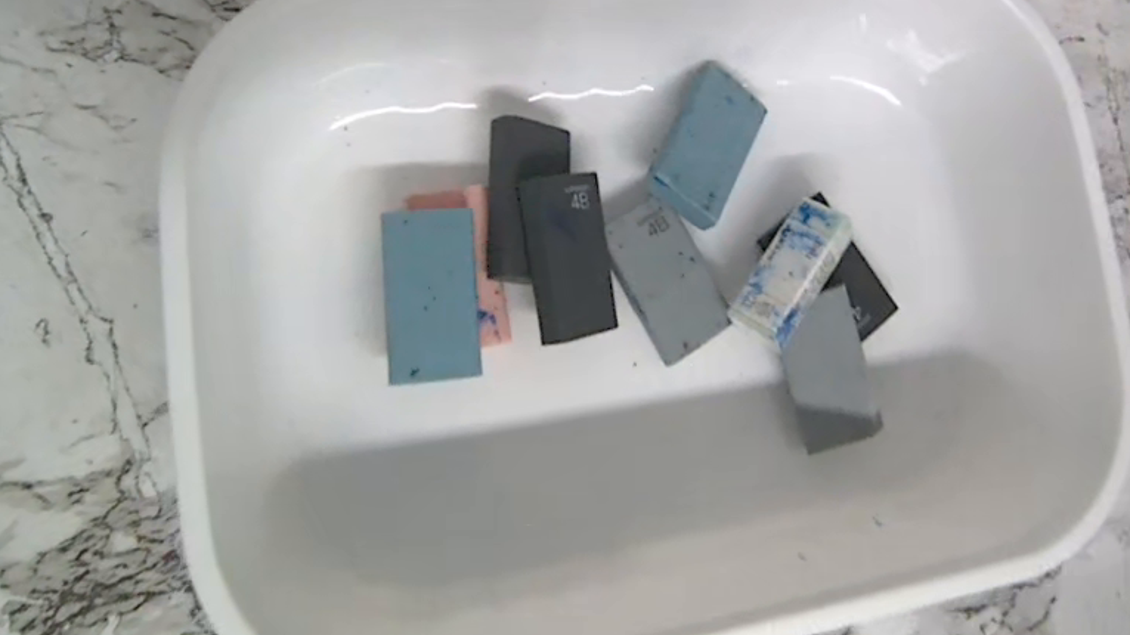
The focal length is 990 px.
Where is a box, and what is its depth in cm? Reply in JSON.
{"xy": [203, 259], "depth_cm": 22.1}
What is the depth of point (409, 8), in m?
0.244
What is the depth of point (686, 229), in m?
0.297
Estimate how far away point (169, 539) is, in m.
0.256
